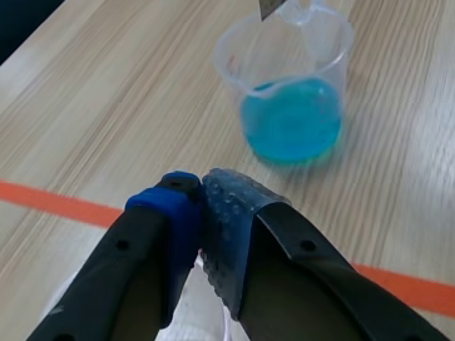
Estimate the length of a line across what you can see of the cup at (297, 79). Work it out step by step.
Physical span ≈ 7.7 cm
Opposite edges: (237, 105), (348, 58)
Span in the image = √((348 - 237)² + (105 - 58)²) = 121 px
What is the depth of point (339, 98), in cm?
33.6
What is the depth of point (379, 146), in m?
0.360
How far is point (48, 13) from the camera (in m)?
0.721
